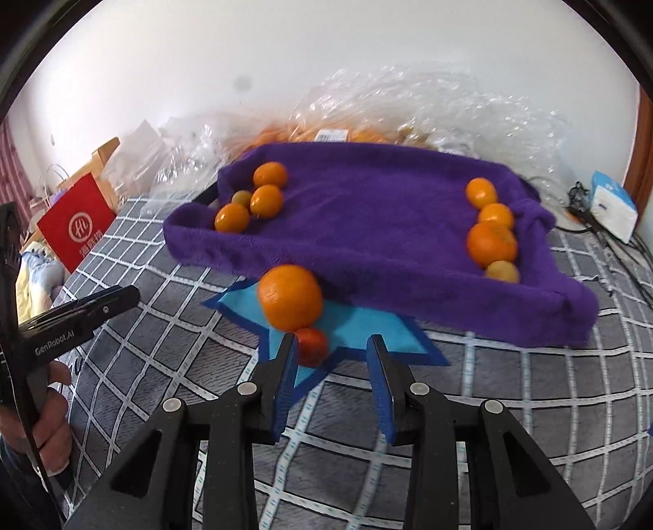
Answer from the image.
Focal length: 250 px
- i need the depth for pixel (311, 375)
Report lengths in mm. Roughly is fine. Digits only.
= 135
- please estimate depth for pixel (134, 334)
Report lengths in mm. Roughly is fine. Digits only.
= 158
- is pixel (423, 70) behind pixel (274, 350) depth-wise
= yes
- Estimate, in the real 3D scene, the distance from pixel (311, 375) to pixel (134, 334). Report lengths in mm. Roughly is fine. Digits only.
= 156
